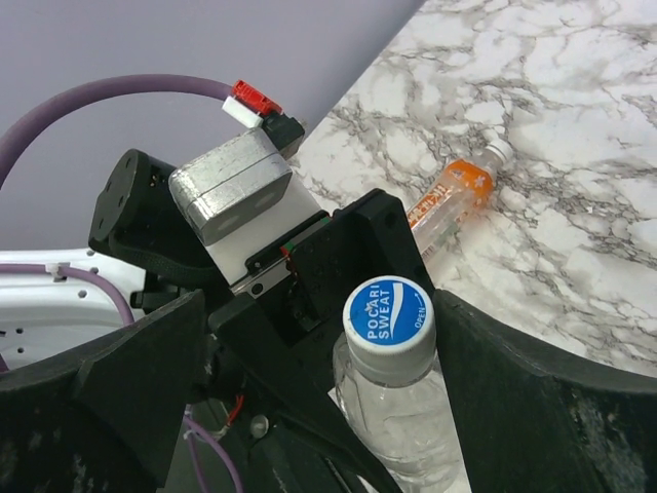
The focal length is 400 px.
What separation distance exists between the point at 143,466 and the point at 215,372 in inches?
17.54

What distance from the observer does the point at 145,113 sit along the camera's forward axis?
60.4cm

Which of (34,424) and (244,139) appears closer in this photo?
(34,424)

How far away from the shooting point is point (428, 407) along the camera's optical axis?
0.15m

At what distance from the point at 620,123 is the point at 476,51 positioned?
248 millimetres

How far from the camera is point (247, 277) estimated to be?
0.623 ft

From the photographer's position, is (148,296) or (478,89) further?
(478,89)

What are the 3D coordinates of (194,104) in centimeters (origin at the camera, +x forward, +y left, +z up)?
(63.8, 21.9, 23.1)

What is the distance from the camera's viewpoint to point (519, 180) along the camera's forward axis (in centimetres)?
49.9

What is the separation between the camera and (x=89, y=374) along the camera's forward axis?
3.13 inches

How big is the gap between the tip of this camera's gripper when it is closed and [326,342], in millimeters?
72

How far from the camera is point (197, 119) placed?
65.4 centimetres

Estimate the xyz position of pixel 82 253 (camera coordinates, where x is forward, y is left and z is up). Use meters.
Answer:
(0.301, 0.188, -0.003)

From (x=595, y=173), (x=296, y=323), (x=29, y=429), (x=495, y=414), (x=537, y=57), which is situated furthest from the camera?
(x=537, y=57)

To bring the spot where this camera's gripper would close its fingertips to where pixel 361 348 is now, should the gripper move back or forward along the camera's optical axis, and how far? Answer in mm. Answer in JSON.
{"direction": "back", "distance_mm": 23}

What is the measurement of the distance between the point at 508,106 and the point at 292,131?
488 mm

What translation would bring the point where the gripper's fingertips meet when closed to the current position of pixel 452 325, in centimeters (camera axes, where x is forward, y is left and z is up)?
(-2.7, -4.2, -0.3)

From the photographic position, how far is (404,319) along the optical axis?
0.13 metres

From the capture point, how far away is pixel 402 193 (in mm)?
584

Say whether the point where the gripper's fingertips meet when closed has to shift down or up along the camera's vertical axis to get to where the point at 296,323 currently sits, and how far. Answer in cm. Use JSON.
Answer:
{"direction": "down", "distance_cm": 1.9}

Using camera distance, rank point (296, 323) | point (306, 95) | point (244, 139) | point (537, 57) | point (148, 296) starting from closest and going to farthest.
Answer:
point (244, 139), point (296, 323), point (148, 296), point (537, 57), point (306, 95)

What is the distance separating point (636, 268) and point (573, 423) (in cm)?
43.2

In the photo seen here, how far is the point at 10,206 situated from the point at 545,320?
0.71 metres

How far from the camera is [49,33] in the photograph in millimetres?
495

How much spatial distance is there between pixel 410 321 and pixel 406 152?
0.52 m

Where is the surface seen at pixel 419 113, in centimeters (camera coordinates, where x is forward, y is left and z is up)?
(62.7, -13.7, 21.2)

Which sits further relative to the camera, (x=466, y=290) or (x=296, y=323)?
(x=466, y=290)
